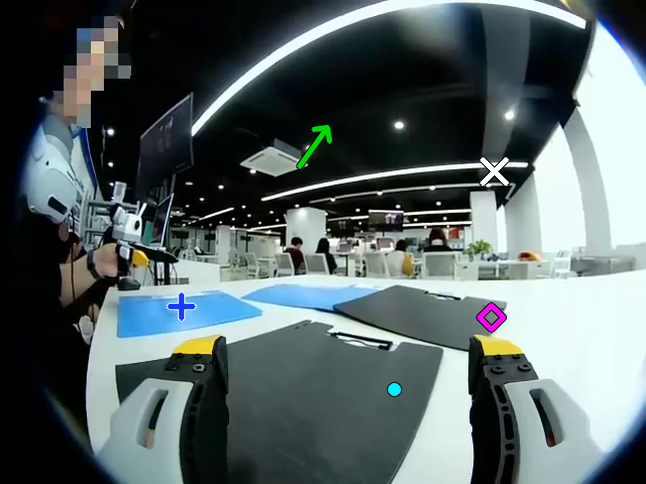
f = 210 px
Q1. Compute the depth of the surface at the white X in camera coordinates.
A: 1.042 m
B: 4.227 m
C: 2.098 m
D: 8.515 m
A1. B

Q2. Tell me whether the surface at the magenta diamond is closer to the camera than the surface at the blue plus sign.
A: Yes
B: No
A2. A

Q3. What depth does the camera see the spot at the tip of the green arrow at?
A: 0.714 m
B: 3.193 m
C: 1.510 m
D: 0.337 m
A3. B

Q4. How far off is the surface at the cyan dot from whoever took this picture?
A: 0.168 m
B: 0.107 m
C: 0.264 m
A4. A

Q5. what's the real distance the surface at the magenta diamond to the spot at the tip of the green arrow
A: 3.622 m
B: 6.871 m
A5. A

